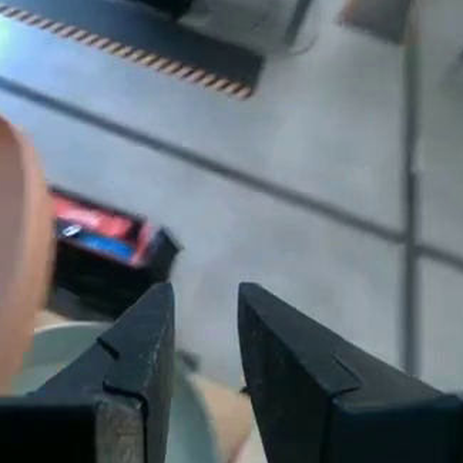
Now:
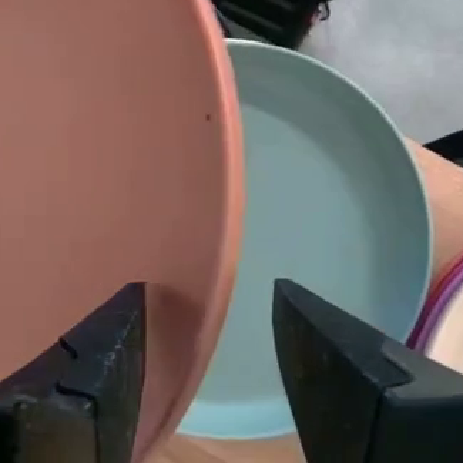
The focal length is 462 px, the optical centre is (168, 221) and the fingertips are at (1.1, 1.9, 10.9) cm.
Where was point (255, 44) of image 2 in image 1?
[84, 325]
